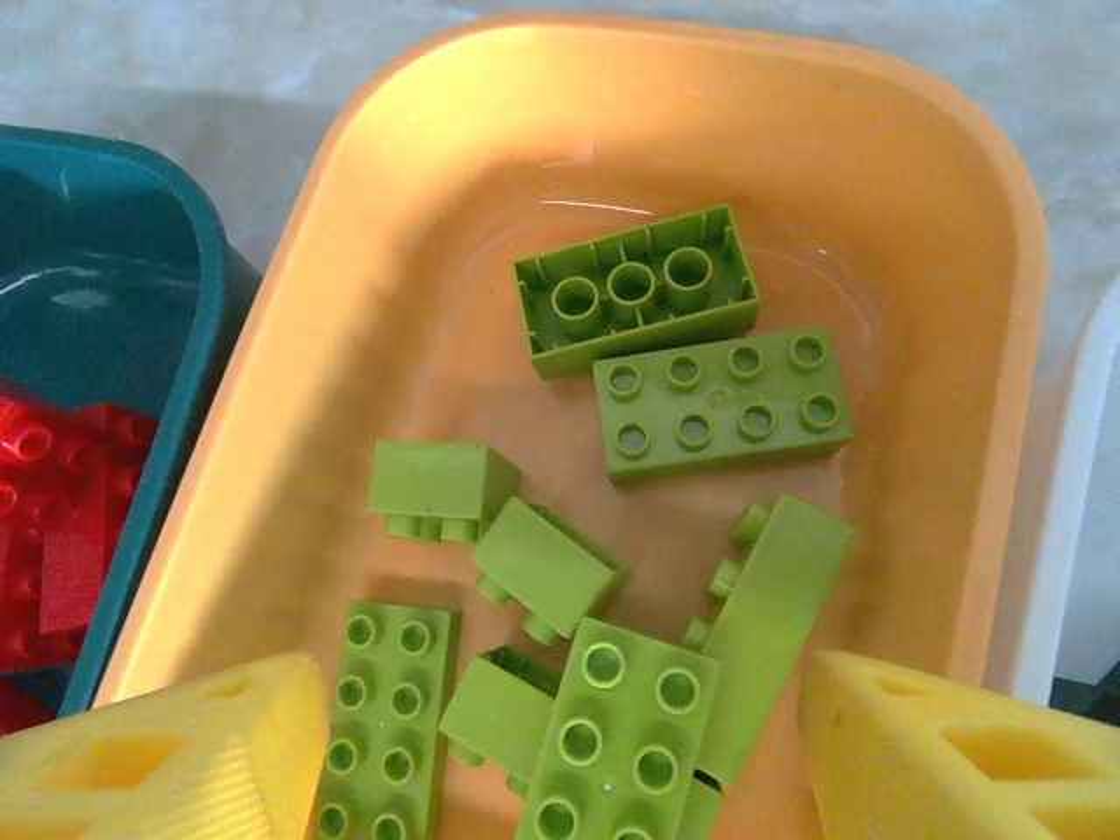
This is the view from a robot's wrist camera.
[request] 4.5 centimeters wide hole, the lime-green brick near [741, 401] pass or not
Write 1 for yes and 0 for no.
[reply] 1
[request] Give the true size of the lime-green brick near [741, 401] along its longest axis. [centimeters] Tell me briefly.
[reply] It measures roughly 6.3 centimeters.
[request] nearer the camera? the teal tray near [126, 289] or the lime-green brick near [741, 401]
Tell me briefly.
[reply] Pretty sure it's the lime-green brick.
